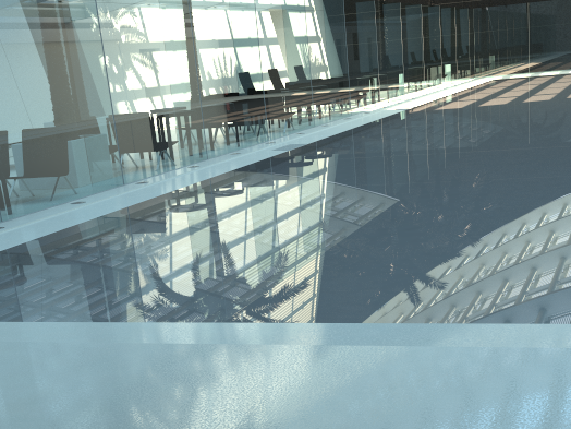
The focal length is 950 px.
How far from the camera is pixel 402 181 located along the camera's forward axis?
38.6 feet

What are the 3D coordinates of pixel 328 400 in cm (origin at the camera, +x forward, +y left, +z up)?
(425, -19, -83)

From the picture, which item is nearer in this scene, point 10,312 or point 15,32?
point 10,312

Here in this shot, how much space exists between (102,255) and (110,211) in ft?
9.60

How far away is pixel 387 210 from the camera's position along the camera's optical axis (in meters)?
9.74

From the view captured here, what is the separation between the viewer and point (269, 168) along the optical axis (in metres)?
14.6

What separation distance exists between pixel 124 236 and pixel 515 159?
5688 millimetres

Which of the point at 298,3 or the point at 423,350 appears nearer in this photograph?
the point at 423,350

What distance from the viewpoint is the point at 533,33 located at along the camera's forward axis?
40.1 meters

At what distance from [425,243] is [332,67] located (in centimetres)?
1553

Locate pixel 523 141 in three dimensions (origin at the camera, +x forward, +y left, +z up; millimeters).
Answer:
(15063, -3660, 1087)

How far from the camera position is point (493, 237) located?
25.8ft

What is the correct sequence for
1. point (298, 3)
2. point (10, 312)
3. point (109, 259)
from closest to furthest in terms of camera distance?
point (10, 312) → point (109, 259) → point (298, 3)

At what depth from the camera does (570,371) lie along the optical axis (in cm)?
431

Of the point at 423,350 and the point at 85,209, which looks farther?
the point at 85,209

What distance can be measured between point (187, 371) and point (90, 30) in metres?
9.17

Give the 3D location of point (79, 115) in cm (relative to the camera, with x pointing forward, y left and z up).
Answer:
(1282, 264, 122)

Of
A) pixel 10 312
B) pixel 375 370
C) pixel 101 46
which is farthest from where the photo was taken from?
pixel 101 46

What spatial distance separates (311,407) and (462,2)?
131 ft

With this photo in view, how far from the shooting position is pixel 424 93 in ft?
105

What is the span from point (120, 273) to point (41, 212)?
4226 millimetres

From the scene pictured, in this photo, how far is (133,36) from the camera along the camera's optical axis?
14304mm

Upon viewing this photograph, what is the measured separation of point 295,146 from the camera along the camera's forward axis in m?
17.7
